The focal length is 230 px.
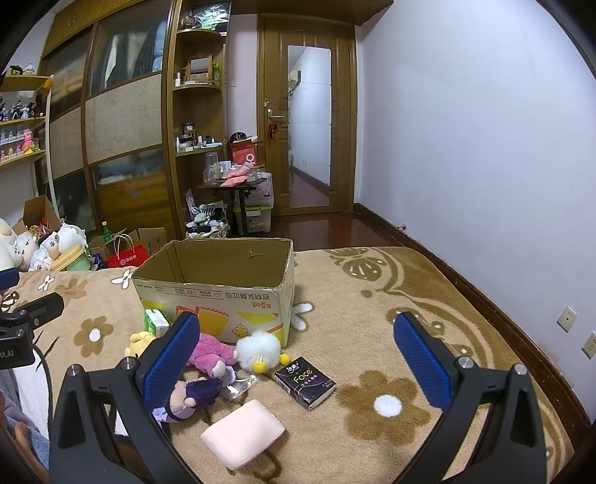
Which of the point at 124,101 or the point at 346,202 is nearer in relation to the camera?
the point at 124,101

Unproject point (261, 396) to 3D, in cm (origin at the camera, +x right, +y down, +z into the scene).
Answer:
(-4.5, 19.3, 23.9)

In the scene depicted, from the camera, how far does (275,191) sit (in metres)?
2.049

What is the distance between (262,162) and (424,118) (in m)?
1.337

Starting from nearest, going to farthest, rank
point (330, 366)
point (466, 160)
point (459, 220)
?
point (330, 366) → point (466, 160) → point (459, 220)

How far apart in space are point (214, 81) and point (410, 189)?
1527 millimetres

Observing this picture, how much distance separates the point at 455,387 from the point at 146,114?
161.8 cm

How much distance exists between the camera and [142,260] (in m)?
0.960

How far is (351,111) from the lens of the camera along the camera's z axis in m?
1.860

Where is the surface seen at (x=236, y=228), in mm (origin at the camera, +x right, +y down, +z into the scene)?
(-469, -108, 1722)

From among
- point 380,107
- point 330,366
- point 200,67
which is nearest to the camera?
point 330,366

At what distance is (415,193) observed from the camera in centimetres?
141.4

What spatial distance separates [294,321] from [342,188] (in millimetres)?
1987

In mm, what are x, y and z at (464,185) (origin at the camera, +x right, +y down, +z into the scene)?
(901, -311, 980)

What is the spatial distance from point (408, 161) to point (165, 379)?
1.712 m

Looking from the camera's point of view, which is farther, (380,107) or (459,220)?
(380,107)

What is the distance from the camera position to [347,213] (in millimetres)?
2305

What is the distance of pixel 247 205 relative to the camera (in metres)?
1.608

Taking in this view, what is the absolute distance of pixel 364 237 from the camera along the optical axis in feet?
5.911

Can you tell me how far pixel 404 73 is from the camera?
3.925 ft

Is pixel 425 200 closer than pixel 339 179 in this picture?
Yes

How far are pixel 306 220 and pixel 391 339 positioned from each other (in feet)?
6.014

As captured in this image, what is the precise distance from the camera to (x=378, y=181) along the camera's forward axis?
1869mm
